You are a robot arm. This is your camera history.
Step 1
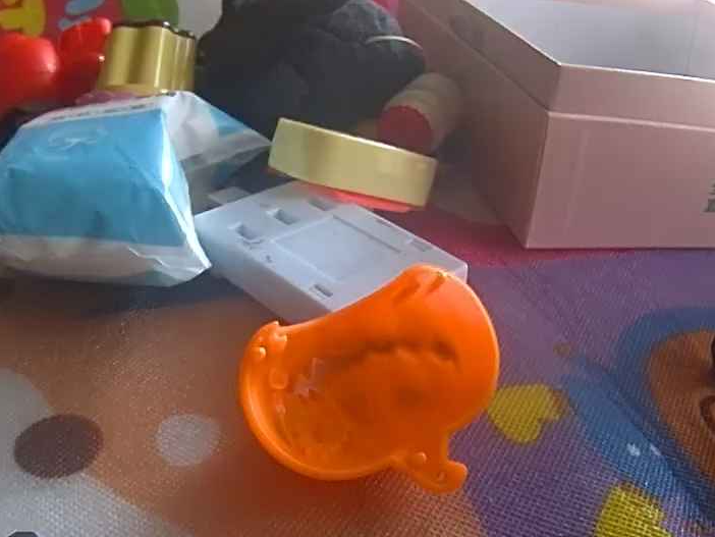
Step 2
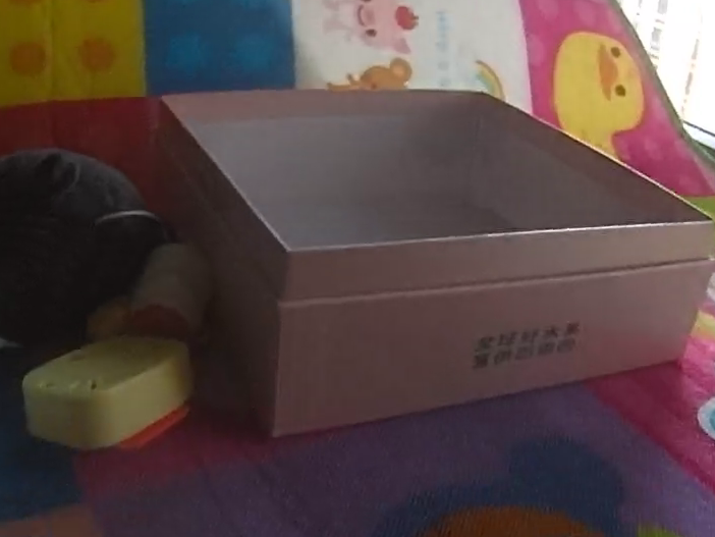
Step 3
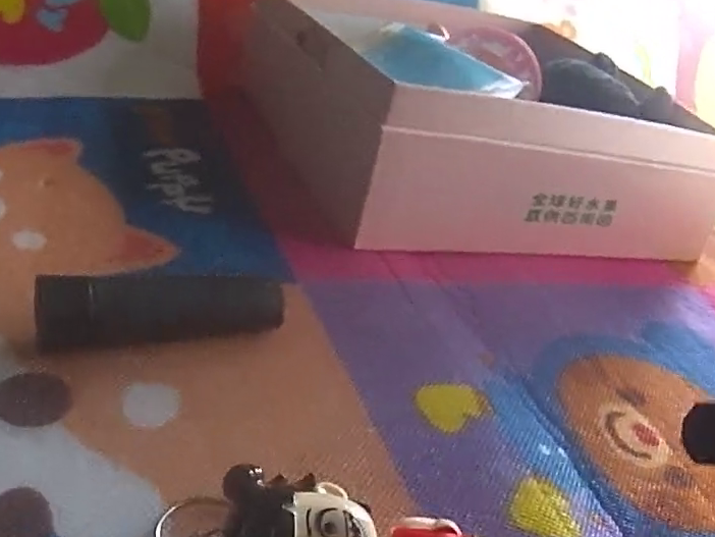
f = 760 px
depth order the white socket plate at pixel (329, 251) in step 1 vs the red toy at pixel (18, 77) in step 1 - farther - the red toy
